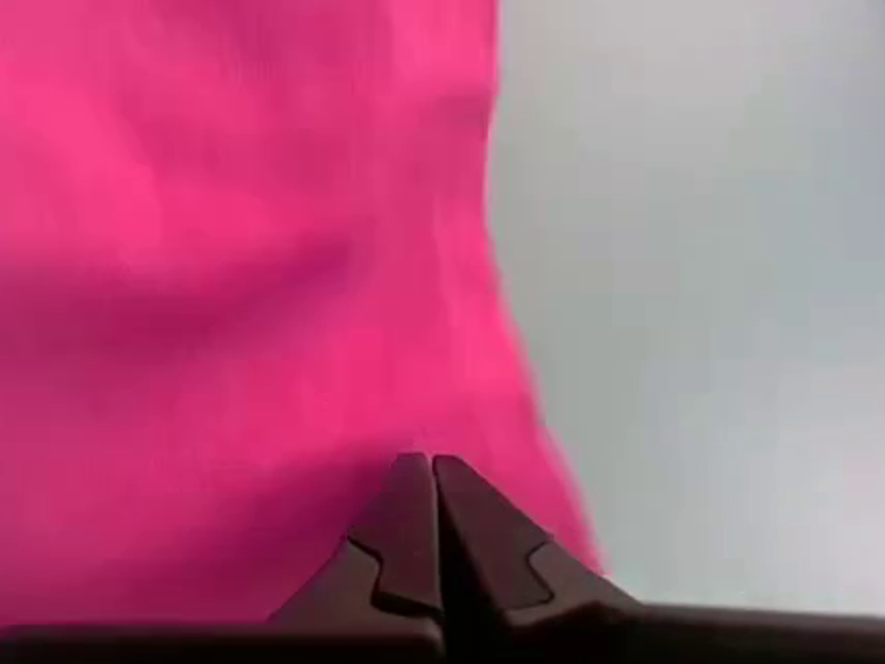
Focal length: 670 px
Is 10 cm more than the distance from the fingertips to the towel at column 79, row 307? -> yes
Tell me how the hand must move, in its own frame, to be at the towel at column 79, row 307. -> left by 5.4 cm, then up by 2.8 cm, then forward by 0.7 cm
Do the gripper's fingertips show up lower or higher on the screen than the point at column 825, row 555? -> higher
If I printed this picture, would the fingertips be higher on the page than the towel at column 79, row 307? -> no
